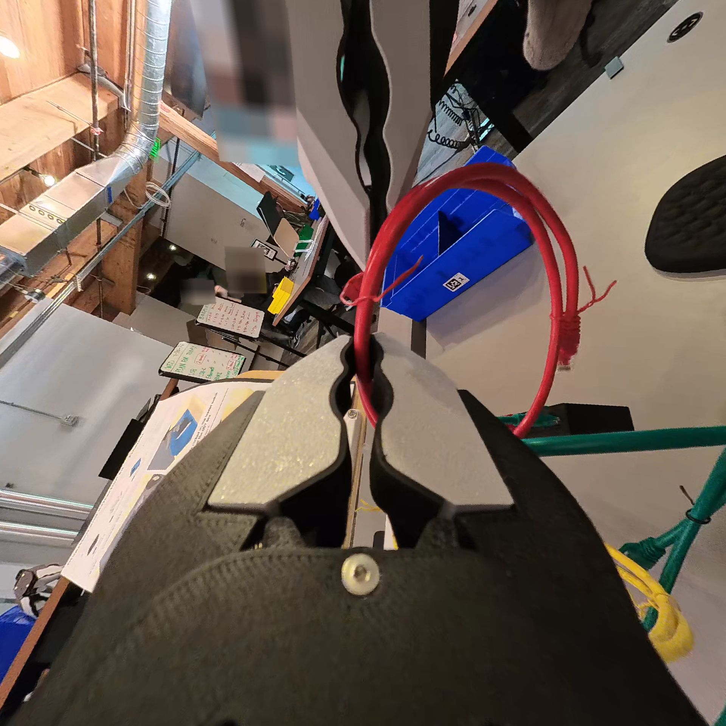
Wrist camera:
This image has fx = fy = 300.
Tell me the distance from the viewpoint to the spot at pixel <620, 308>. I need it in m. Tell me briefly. About 0.346 metres.
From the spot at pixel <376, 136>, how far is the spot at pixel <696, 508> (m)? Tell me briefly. Roughly 0.259 metres.
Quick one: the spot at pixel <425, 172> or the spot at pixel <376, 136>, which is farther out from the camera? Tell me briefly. Looks like the spot at pixel <425, 172>.
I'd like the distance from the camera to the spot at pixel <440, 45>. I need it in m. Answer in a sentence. The spot at pixel <440, 45> sits about 0.116 metres away.
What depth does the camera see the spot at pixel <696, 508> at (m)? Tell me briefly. Around 0.175 metres.
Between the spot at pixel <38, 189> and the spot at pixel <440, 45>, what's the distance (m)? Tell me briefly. 5.334 metres or so.
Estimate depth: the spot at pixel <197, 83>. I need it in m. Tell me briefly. About 3.570 metres.
